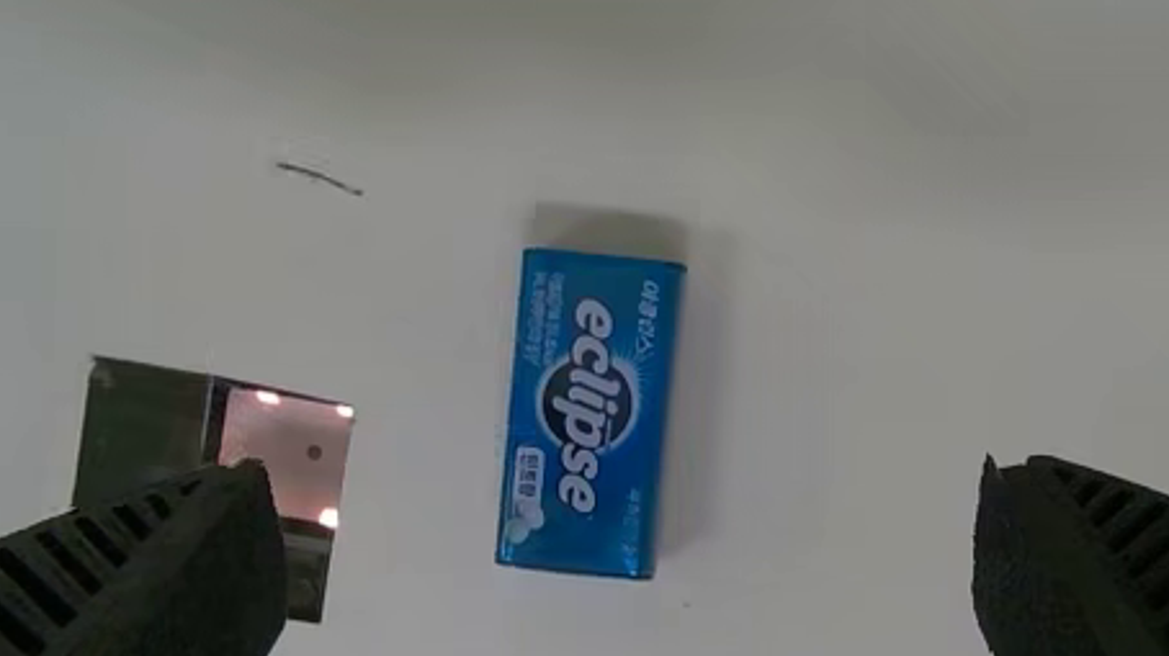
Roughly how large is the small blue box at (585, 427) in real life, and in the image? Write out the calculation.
Physical size: about 7.5 cm
Edge pixels: (571, 572), (604, 255)
Apparent size = sqrt((604 - 571)^2 + (572 - 255)^2) = 319 px
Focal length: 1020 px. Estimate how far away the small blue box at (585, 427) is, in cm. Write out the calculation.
Distance from the camera = focal length * physical size / apparent size = 1020 * 7.5 / 319 = 24.0 cm
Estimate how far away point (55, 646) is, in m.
0.08
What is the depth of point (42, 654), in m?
0.08
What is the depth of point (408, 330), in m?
0.26
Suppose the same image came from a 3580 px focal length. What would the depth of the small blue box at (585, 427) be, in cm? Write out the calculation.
Distance from the camera = focal length * physical size / apparent size = 3580 * 7.5 / 319 = 84.2 cm
